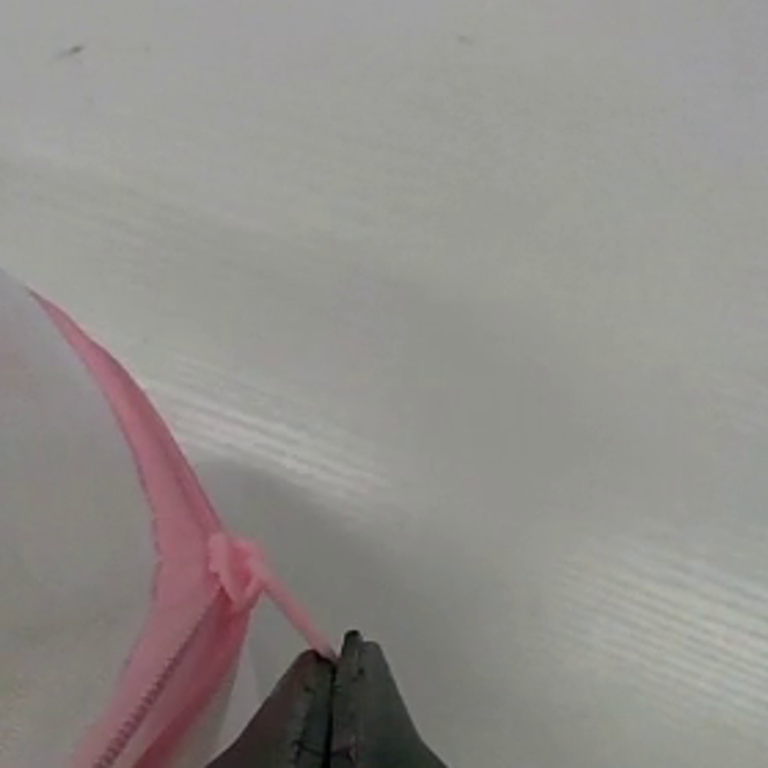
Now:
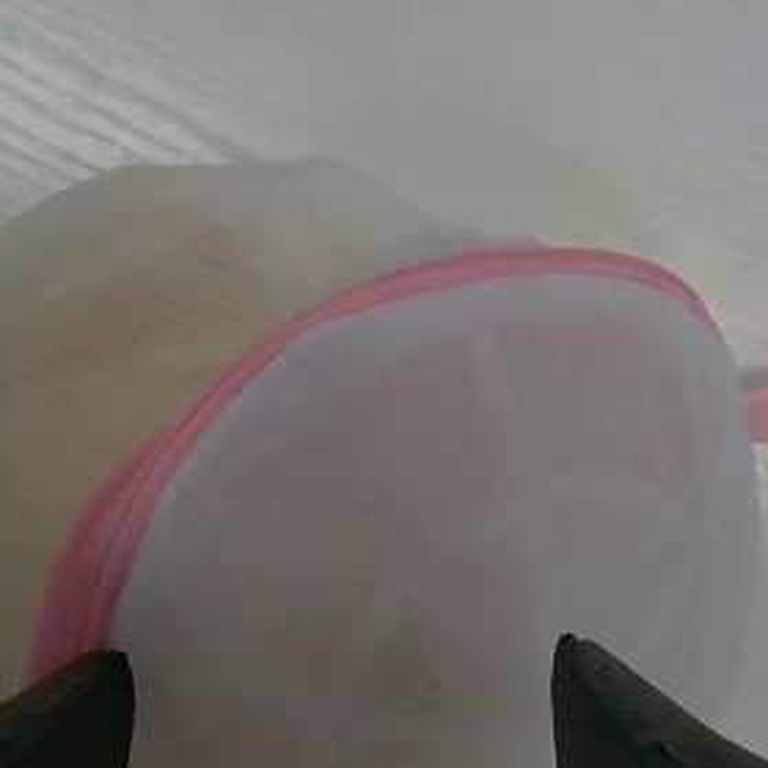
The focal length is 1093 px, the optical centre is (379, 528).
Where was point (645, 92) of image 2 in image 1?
[408, 114]
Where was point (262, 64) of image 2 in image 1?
[149, 139]
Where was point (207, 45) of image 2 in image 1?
[113, 134]
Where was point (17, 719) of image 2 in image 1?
on the gripper
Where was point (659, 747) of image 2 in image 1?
on the gripper
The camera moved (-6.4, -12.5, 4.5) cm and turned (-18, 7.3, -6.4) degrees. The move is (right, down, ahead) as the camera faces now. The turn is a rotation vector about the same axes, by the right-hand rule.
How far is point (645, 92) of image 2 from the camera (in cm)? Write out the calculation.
Same point in image 1: (408, 114)
Lens distortion: small
Corrected for the turn = (408, 114) rotated by (18, -7.3, 6.4) degrees = (337, -351)
Shift in y = -351 - 92 = -443 px
Pixels from centre = -351 - 528 = -879 px
Depth = (focal length * move down - pixels from centre * move ahead) / shift = (1093 * (-12.5) - (-879) * 4.5) / (-443) = (-13662.5 - (-3955.5)) / (-443) = -9707 / (-443) = 21.9 cm
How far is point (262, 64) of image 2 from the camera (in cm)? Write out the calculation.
Same point in image 1: (149, 139)
Lens distortion: small
Corrected for the turn = (149, 139) rotated by (18, -7.3, 6.4) degrees = (15, -380)
Shift in y = -380 - 64 = -444 px
Pixels from centre = -380 - 528 = -908 px
Depth = (focal length * move down - pixels from centre * move ahead) / shift = (1093 * (-12.5) - (-908) * 4.5) / (-444) = (-13662.5 - (-4086)) / (-444) = -9576.5 / (-444) = 21.6 cm
